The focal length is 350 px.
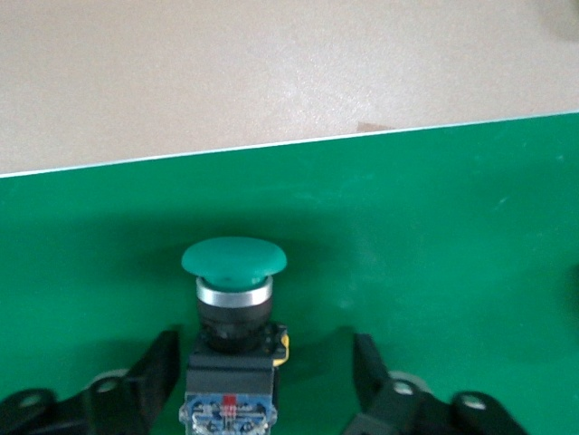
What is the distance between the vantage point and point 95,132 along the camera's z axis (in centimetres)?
20.9

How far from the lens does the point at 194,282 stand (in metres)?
0.150

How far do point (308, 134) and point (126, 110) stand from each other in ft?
0.362

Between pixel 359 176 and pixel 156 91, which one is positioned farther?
pixel 156 91

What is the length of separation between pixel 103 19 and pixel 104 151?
0.075 metres

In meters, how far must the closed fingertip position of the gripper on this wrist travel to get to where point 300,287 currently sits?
0.036

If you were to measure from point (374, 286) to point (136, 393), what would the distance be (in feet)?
0.326

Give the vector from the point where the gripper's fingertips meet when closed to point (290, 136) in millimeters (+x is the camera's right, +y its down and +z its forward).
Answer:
(10, -110, 48)

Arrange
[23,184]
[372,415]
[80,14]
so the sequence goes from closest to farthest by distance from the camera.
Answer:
[372,415], [23,184], [80,14]

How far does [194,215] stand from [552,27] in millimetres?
233

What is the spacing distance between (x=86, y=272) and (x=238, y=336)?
0.072 m

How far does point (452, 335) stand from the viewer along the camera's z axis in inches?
6.12

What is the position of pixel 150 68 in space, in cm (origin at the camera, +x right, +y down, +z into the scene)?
(-8.3, -8.9, 20.5)

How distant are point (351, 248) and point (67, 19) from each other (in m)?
0.207

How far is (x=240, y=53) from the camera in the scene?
0.672 feet

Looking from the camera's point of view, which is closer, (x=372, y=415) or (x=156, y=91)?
(x=372, y=415)

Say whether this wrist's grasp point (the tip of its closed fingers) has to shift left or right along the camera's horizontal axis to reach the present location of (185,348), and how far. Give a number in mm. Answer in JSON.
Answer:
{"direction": "left", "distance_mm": 36}

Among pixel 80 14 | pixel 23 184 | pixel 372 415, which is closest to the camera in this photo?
pixel 372 415

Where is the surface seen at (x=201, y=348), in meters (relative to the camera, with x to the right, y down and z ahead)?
(-0.035, 0.049, 0.133)

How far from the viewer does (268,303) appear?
13.6cm

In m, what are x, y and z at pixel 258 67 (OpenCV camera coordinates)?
(-0.020, -0.089, 0.206)

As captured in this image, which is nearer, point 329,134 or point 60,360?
point 60,360

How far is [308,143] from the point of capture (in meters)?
0.143

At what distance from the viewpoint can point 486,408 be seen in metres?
0.097

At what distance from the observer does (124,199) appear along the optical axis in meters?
0.144

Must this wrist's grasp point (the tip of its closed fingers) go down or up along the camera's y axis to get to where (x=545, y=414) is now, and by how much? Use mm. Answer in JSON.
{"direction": "down", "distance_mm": 30}

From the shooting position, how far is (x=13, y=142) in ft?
0.686
